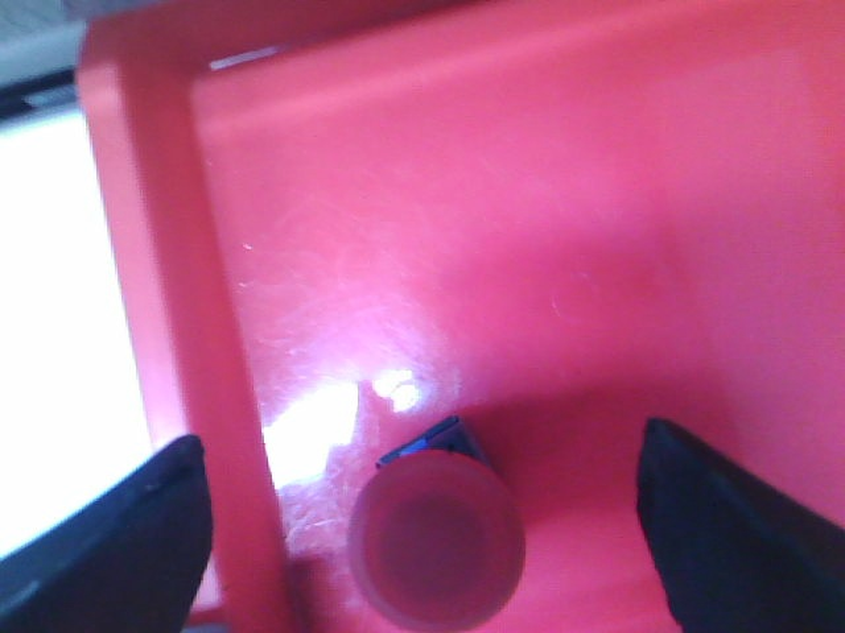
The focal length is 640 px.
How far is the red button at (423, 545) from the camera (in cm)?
13.5
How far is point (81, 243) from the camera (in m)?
0.23
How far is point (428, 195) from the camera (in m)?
0.22
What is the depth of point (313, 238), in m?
0.22
